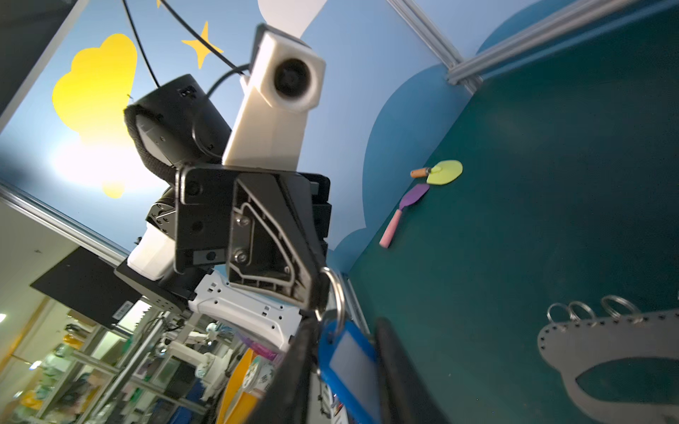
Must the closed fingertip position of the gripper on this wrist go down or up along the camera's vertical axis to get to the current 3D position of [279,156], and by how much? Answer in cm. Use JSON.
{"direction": "up", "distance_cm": 7.3}

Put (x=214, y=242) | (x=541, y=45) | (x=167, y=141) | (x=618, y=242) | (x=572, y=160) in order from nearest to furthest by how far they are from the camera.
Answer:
(x=214, y=242) → (x=167, y=141) → (x=618, y=242) → (x=572, y=160) → (x=541, y=45)

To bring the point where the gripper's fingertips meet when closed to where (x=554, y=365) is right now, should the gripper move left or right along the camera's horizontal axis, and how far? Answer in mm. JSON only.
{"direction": "right", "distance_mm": 221}

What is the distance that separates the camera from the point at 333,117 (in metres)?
0.722

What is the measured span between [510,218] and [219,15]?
808 millimetres

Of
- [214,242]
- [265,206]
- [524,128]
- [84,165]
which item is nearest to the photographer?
[265,206]

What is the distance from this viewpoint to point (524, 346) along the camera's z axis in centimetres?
27.7

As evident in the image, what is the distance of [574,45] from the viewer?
49.4 cm

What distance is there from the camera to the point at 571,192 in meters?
0.332

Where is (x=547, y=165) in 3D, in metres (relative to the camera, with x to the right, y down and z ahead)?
(0.334, -0.041, 0.387)

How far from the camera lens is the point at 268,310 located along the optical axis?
0.425 m

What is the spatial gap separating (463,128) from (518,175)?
11.51 inches

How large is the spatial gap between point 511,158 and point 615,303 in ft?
0.929

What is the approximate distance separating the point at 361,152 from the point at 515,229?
469 mm

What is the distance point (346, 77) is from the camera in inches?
27.97

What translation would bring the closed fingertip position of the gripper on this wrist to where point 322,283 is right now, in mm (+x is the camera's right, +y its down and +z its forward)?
(-8, -13, 12)

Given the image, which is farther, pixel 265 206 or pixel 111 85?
pixel 111 85

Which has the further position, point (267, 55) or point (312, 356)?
point (267, 55)

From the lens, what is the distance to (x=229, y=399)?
809 mm

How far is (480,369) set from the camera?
0.300 metres

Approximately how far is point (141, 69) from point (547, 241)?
3.037ft

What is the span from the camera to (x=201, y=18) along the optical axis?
0.626m

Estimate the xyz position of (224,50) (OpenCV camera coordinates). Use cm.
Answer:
(-31.9, -36.2, 64.6)

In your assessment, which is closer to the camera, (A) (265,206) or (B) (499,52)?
(A) (265,206)

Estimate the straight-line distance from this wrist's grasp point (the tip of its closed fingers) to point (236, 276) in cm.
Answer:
7.6

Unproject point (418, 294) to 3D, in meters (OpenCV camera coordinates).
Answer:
(0.147, 0.181, 0.455)

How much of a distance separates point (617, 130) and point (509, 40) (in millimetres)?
333
